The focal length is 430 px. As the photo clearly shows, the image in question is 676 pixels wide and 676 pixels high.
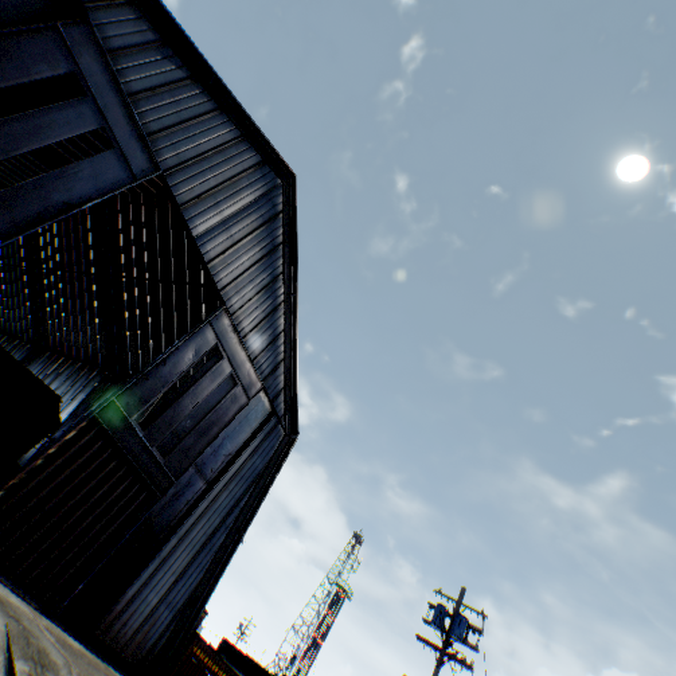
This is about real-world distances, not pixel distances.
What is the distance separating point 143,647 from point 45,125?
18.5 meters

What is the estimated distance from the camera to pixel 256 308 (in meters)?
19.4

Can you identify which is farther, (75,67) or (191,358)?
(191,358)

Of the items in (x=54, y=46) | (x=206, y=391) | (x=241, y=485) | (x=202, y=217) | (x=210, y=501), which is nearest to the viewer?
(x=54, y=46)

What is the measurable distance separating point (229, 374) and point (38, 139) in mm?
10562

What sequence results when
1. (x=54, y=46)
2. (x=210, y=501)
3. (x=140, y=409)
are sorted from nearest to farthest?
(x=54, y=46), (x=140, y=409), (x=210, y=501)

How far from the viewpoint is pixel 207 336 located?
17.2 meters

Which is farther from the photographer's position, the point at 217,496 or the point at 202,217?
the point at 217,496

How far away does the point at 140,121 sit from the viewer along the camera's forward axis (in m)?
13.8

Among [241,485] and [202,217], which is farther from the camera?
[241,485]

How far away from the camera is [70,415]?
3028 cm

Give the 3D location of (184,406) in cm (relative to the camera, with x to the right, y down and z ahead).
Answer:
(-604, 258, 1686)

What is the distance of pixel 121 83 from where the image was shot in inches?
507

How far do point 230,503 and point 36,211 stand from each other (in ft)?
46.2

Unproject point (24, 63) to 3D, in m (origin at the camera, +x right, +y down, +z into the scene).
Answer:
(-8.46, -7.35, 10.89)

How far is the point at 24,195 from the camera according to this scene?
11.4m

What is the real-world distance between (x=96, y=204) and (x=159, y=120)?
20.0m

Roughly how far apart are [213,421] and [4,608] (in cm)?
876

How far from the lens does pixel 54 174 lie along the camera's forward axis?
11.9m

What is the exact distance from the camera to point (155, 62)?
1384 centimetres

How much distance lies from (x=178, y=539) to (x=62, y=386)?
22986 millimetres

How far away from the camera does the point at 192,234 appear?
52.9 ft

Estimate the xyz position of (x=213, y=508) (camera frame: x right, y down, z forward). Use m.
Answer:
(-5.51, 7.25, 19.14)
